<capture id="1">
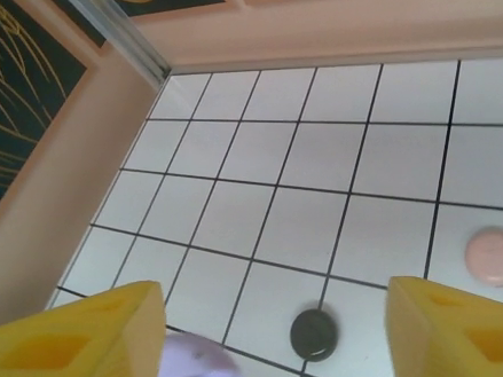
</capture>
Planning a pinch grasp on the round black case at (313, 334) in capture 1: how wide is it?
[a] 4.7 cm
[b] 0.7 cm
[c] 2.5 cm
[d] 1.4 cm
[a] 4.7 cm
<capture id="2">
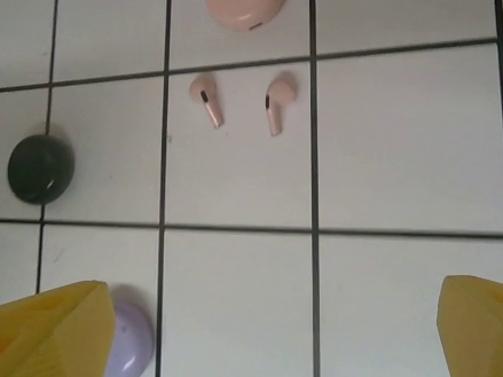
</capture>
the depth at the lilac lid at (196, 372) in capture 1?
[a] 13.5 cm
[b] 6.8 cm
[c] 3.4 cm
[a] 13.5 cm
